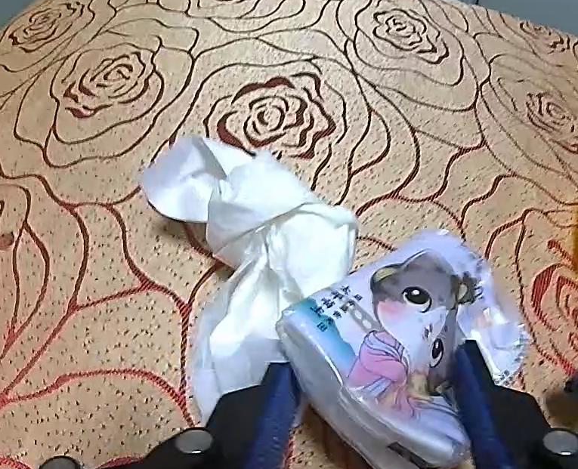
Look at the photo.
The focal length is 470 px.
[request] What depth does the camera see the spot at (90, 337) at?
[reply] 142 millimetres
[request] Taking the spot at (236, 276) as the reference, how far behind it is the spot at (443, 147) in depth?
[reply] 81 millimetres
[request] For the spot at (540, 78) and the spot at (418, 461), how much farther from the camera is the first?
[reply] 180 millimetres
